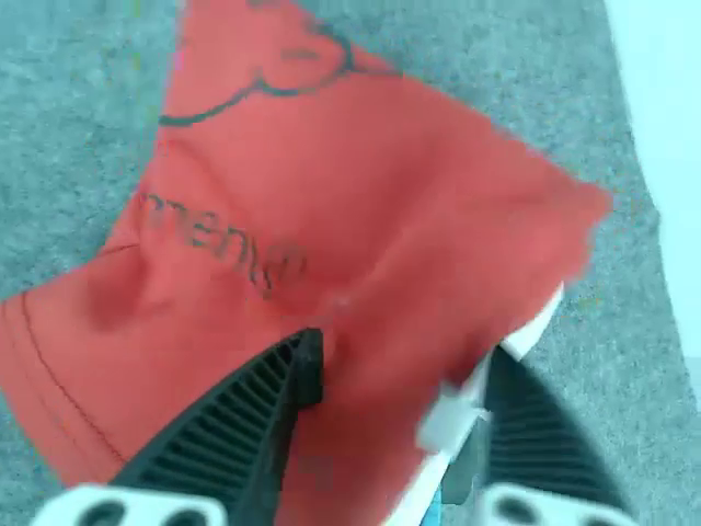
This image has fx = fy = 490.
Input: Which is the closer of the two, the spot at x=570, y=159 or the spot at x=64, y=206?
Output: Of the spot at x=64, y=206 and the spot at x=570, y=159, the one nearer the lens is the spot at x=64, y=206.
Input: Which is the closer of the two, the spot at x=14, y=133 or the spot at x=647, y=191?
Output: Of the spot at x=647, y=191 and the spot at x=14, y=133, the one nearer the lens is the spot at x=14, y=133.
Input: Which is the closer of the two, the spot at x=112, y=156 or the spot at x=532, y=415?
Output: Of the spot at x=532, y=415 and the spot at x=112, y=156, the one nearer the lens is the spot at x=532, y=415.
Input: Camera distance of the spot at x=578, y=460?
Output: The spot at x=578, y=460 sits 84 mm from the camera.
Input: distance the spot at x=647, y=191 and the spot at x=64, y=206
Output: The direct distance between the spot at x=647, y=191 and the spot at x=64, y=206 works out to 343 mm.
